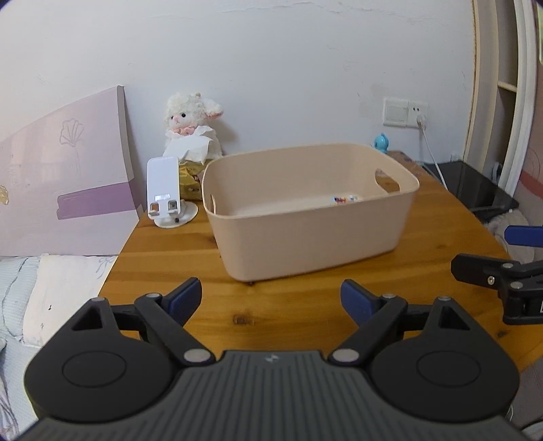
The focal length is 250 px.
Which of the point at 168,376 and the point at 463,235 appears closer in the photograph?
the point at 168,376

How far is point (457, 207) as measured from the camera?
0.469 m

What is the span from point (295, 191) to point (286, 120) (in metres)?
0.315

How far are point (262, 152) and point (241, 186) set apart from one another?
7.2 cm

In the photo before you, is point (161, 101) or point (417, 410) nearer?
point (417, 410)

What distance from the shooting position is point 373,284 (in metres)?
0.327

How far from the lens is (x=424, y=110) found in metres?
0.664

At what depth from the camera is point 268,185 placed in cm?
46.2

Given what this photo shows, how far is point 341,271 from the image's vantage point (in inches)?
13.78

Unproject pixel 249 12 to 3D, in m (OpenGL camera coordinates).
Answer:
(-0.059, 0.569, -0.504)

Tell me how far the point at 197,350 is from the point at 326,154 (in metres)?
0.445

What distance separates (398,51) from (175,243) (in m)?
0.798

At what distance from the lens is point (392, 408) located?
3.9 centimetres

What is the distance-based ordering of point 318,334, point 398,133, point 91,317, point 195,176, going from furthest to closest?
1. point 398,133
2. point 195,176
3. point 318,334
4. point 91,317

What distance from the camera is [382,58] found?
0.579 metres

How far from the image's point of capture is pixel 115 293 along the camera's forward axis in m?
0.333

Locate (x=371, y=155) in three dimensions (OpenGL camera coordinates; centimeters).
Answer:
(18.5, 12.6, -43.1)

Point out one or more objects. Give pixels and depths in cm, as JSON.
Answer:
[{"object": "toy lamb", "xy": [190, 125], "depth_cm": 58.2}, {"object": "table", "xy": [305, 312], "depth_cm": 30.0}, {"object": "bin", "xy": [316, 237], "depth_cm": 29.9}]
